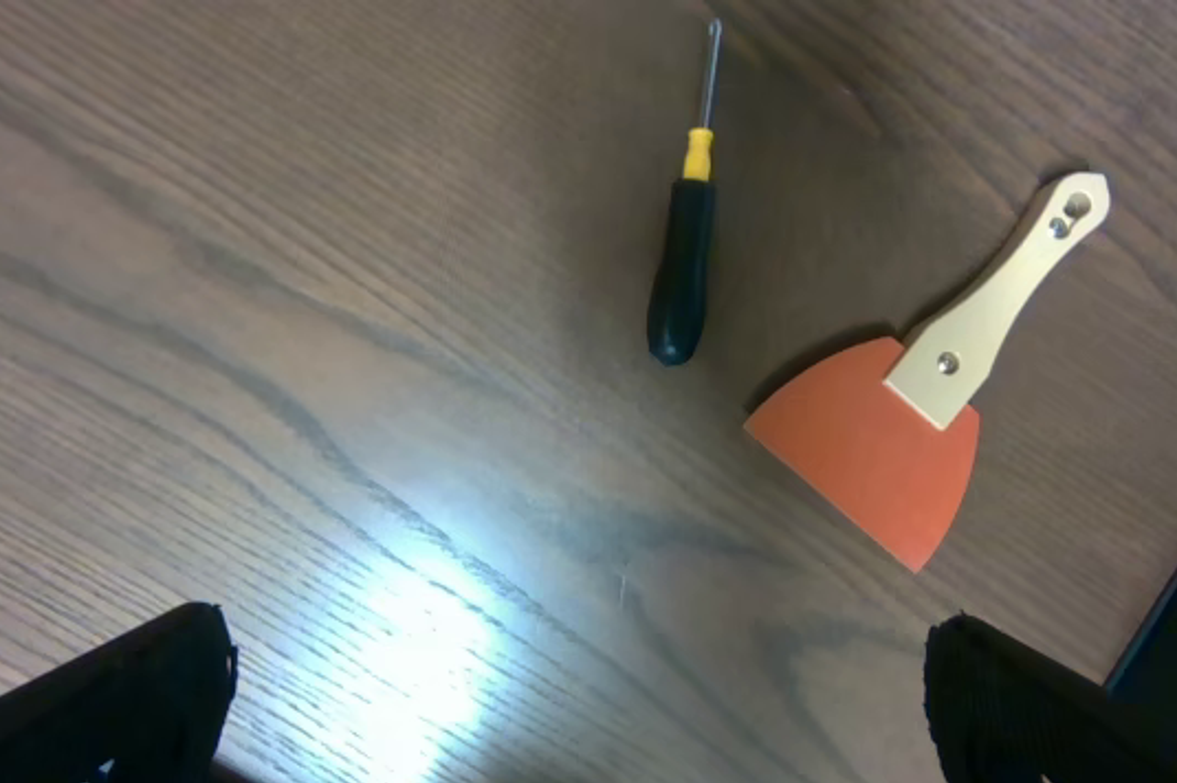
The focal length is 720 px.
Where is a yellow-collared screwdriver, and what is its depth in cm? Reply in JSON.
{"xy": [678, 287], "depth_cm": 29.2}
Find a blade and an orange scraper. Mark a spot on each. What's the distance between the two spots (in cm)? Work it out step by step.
Blade: at (889, 465), depth ≈ 29.9 cm
Orange scraper: at (870, 425), depth ≈ 29.9 cm
Difference across the image ≈ 1.9 cm
Depth difference = 29.9 - 29.9 = 0.0 cm
Distance = sqrt(difference across the image^2 + depth difference^2) = sqrt(1.9^2 + 0.0^2) = 1.9 cm
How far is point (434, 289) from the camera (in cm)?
30.7
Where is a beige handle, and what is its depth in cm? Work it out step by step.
Pixel: (938, 375)
Edge pixels: (910, 406), (1091, 173)
Span in the image = sqrt((1091 - 910)^2 + (406 - 173)^2) = 295 px
Actual span ≈ 12.6 cm
Depth = focal length * actual span / span in the image = 720 * 12.6 / 295 = 30.8 cm
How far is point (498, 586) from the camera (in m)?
0.309
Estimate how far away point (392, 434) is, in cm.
30.7
